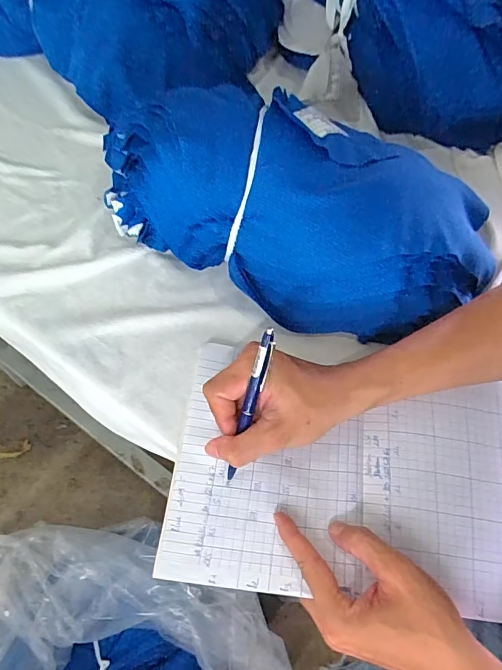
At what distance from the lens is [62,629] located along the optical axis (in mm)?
618

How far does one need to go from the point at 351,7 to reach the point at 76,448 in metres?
0.987

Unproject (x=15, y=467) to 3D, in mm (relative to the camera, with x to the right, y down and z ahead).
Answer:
(-567, 326, 1030)

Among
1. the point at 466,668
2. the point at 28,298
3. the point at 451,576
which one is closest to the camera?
the point at 466,668

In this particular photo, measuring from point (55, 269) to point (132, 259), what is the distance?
3.03 inches

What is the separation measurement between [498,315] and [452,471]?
0.131 m

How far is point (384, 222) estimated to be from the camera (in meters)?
0.380

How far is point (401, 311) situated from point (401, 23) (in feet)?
1.177

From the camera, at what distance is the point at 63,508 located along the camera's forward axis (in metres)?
0.976

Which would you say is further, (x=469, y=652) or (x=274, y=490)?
(x=274, y=490)

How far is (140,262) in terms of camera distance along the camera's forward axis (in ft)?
1.591

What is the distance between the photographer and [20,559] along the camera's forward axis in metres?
0.631

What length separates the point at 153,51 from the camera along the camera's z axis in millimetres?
608

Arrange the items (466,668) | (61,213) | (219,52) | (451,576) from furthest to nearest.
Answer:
(219,52) > (61,213) > (451,576) > (466,668)

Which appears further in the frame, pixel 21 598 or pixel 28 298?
pixel 21 598

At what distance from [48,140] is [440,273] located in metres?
0.491

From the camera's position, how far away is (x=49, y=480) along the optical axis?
100.9cm

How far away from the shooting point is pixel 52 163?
56.4 centimetres

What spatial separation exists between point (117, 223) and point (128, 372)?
15.5 centimetres

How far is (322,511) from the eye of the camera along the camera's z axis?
13.34 inches

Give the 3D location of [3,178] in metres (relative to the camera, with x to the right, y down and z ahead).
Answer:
(-0.289, -0.176, 0.550)

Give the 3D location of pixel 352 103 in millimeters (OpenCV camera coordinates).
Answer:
(133, -292, 625)

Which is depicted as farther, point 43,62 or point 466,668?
point 43,62
